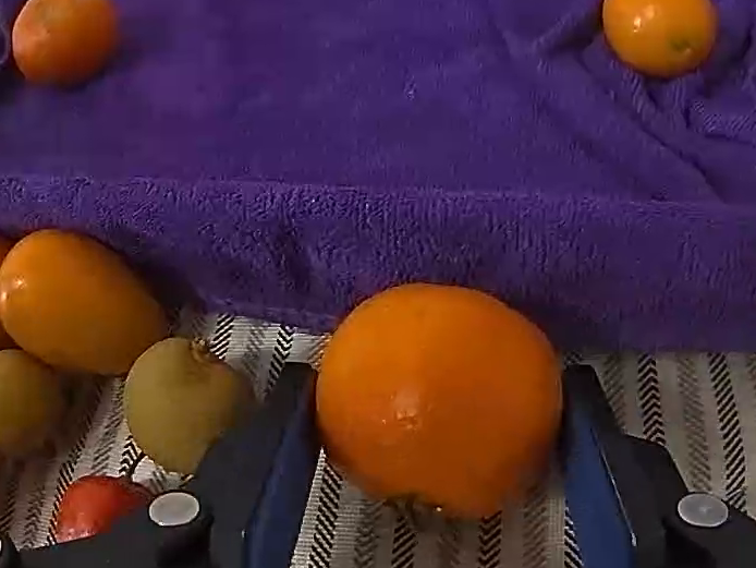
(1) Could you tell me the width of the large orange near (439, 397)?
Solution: Just about 4.0 centimeters.
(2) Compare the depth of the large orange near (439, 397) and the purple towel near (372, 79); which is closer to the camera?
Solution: I'd say the large orange.
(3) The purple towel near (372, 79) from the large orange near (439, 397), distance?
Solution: ~11.9 centimeters
